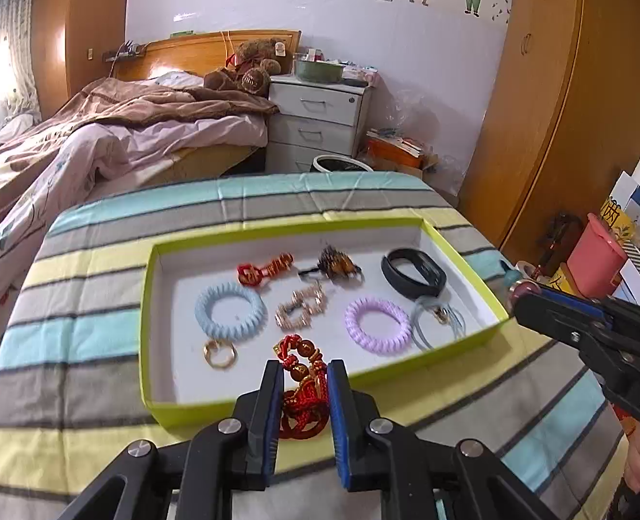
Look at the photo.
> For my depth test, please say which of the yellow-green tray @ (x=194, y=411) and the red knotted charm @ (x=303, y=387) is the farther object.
The yellow-green tray, by depth.
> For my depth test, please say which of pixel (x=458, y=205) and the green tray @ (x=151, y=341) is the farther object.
Pixel (x=458, y=205), by depth.
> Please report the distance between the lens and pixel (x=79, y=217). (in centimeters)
29.7 centimeters or so.
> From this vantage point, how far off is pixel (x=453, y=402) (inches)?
7.4 inches.
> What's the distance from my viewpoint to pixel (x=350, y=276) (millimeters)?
Approximately 273 millimeters.
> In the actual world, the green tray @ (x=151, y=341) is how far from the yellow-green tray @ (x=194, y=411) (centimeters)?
Just about 6.5 centimeters.
